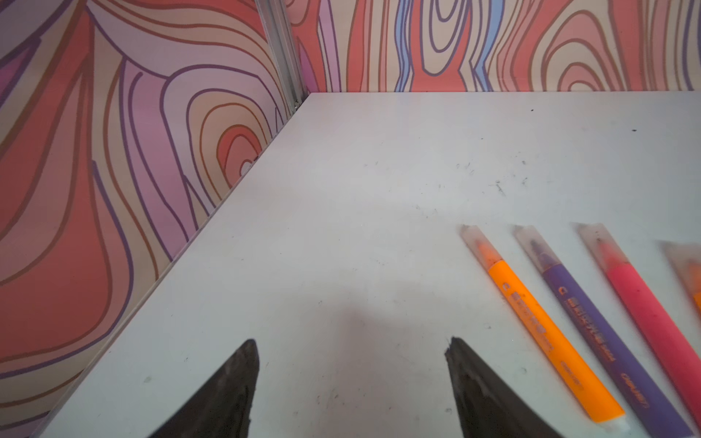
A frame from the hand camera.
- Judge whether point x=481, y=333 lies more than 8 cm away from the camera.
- Yes.
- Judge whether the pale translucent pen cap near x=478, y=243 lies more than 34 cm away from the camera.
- No.
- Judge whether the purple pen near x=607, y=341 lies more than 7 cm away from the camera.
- Yes.
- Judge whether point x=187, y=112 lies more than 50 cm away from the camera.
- No.
